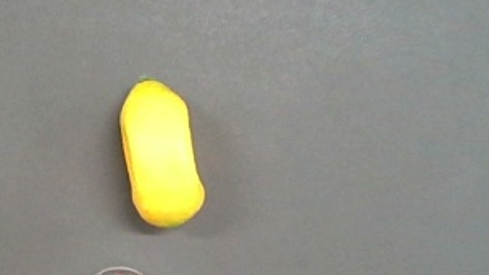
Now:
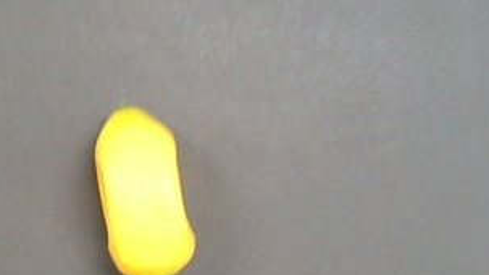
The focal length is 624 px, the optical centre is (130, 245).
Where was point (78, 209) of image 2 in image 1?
[105, 166]
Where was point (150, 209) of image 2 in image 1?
[167, 165]
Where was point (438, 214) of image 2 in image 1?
[414, 169]
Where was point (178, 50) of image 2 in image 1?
[190, 29]
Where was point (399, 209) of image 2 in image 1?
[380, 165]
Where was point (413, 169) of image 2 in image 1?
[393, 130]
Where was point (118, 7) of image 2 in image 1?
out of view
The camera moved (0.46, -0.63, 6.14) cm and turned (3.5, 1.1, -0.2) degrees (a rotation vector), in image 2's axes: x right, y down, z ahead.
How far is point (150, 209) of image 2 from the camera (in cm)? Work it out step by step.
In image 1: (167, 165)
Lens distortion: small
With the camera's turn undone = (167, 165) rotated by (-3.5, -1.1, 0.2) degrees = (155, 204)
Parallax in x = 155 - 150 = 5 px, too small to triangulate
Estimated depth ≈ 28.6 cm
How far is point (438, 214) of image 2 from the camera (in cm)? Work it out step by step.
In image 1: (414, 169)
Lens distortion: small
With the camera's turn undone = (414, 169) rotated by (-3.5, -1.1, 0.2) degrees = (398, 209)
Parallax in x = 398 - 438 = -40 px
Pixels from centre = 398 - 130 = 268 px
Depth = (focal length × move right - pixels from centre × move ahead) / parallax = (624 × 0.46 - 268 × 6.14) / (-40) = (287.04 - 1645.52) / (-40) = -1358.48 / (-40) = 34.0 cm
